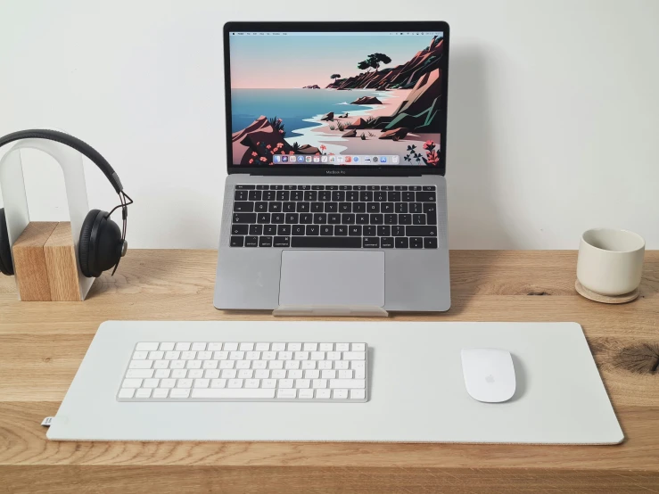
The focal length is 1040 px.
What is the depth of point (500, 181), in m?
1.531
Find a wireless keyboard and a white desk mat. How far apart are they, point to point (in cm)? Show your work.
Wireless keyboard: at (245, 372), depth ≈ 120.2 cm
White desk mat: at (395, 388), depth ≈ 119.3 cm
Difference across the image ≈ 17.3 cm
Depth difference = 120.2 - 119.3 = 0.9 cm
Distance = √(difference across the image² + depth difference²) = √(17.3² + 0.9²) = 17.3 cm
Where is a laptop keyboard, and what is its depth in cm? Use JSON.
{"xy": [333, 217], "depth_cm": 139.8}
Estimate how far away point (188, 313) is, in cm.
134.5
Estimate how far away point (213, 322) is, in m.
1.315
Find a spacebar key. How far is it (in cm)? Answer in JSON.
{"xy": [234, 393], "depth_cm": 117.5}
